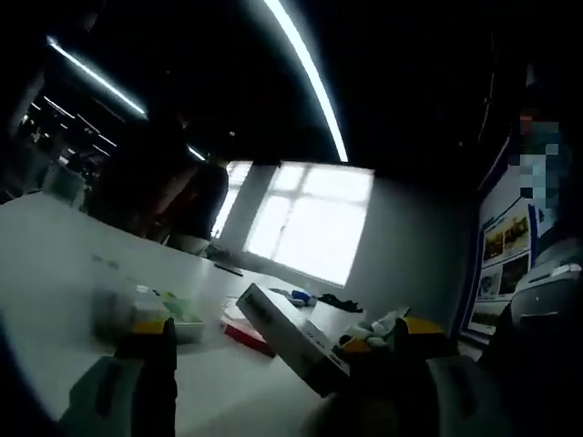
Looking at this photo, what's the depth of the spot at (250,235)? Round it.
11 feet

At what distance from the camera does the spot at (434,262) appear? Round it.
6 feet

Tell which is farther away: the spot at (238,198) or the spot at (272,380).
the spot at (238,198)

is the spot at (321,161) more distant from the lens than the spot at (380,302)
yes

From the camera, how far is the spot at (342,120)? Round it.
8 feet

